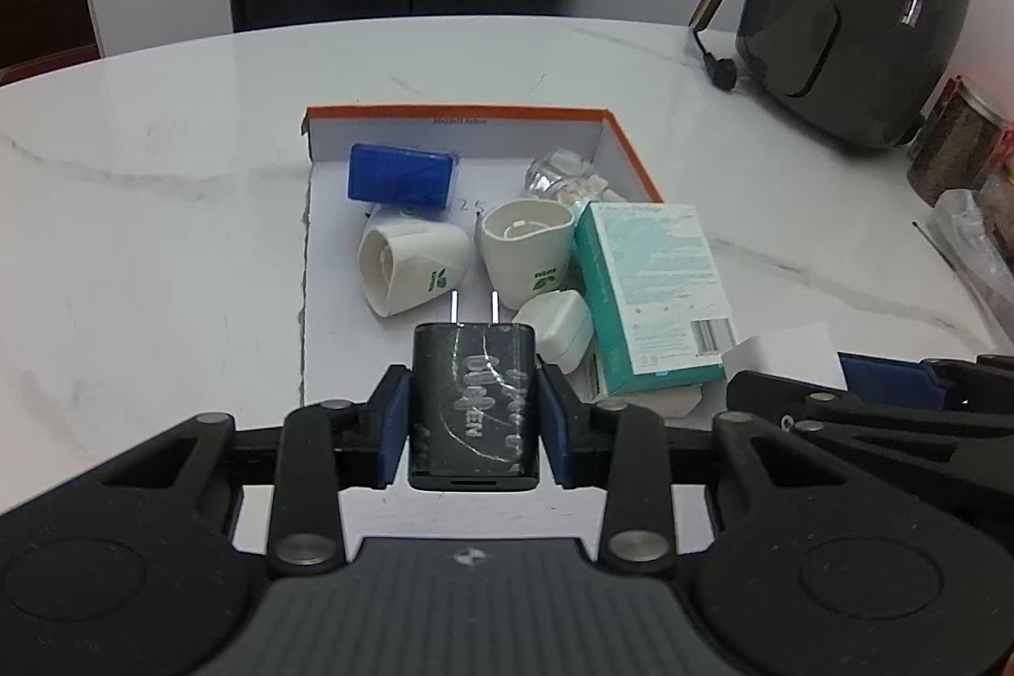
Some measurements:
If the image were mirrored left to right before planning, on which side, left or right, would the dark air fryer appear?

Left.

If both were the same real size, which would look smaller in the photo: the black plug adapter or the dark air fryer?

The dark air fryer.

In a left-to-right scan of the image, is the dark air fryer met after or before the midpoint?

After.

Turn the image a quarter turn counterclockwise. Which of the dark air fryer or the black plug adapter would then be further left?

The dark air fryer.

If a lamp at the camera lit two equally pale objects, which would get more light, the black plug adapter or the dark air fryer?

The black plug adapter.

